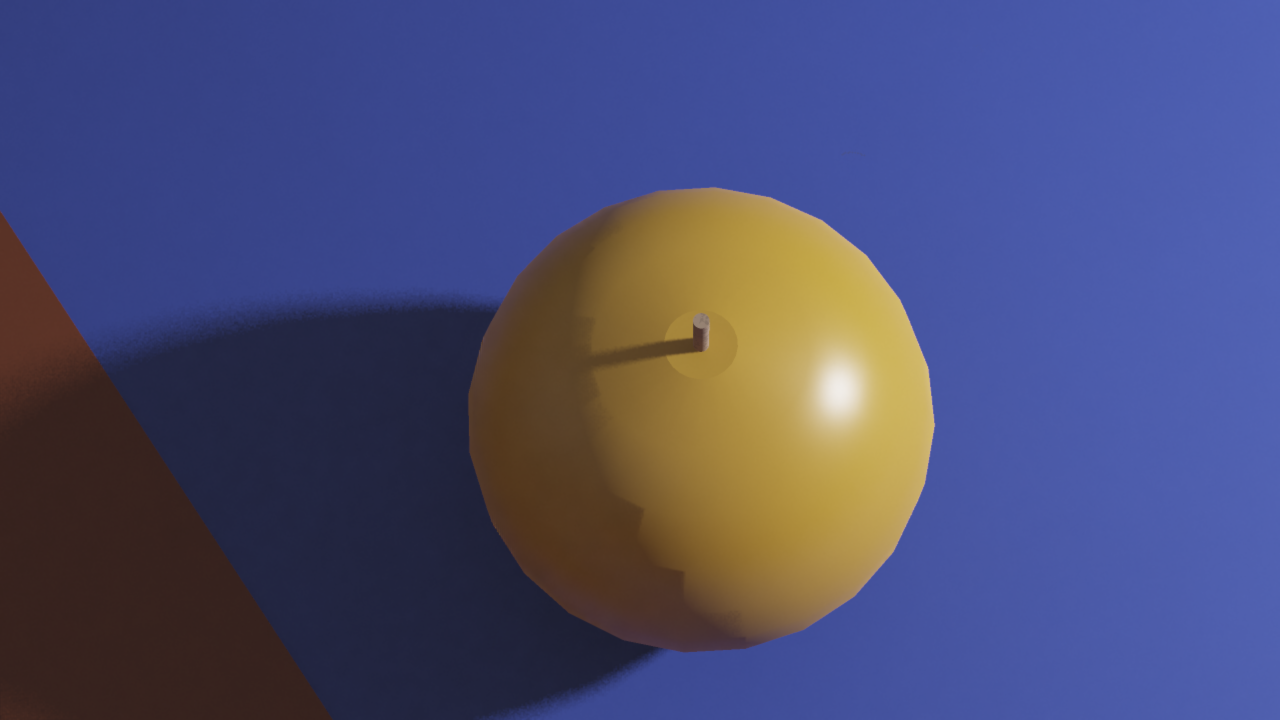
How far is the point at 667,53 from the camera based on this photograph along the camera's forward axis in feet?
1.338

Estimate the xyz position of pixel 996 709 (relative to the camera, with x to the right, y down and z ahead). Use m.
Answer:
(0.066, 0.064, 0.359)

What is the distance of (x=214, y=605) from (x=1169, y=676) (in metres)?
0.179

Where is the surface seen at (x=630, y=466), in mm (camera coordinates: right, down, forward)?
(-1, 17, 304)

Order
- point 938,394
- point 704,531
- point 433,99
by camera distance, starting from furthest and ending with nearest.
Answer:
1. point 433,99
2. point 938,394
3. point 704,531

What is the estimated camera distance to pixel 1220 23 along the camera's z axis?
1.335 ft

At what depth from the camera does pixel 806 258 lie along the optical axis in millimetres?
317

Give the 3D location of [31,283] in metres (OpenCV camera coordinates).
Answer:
(-0.123, -0.015, 0.393)

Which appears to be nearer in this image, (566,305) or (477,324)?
(566,305)

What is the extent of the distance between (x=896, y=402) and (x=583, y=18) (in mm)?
135

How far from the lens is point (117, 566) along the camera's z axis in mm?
372

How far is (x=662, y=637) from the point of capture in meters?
0.324

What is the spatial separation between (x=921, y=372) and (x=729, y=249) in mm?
40

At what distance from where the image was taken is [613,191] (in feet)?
1.303

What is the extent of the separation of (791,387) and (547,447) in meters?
0.040

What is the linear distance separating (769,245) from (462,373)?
0.090 meters

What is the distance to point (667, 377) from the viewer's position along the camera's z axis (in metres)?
0.304

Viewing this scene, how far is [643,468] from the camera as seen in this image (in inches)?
11.96

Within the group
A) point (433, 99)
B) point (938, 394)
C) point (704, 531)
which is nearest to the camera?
point (704, 531)

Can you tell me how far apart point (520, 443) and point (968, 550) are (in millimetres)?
101

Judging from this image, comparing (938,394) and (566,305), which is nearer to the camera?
(566,305)

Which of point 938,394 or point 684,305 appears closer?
point 684,305

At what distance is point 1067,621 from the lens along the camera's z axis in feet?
1.195
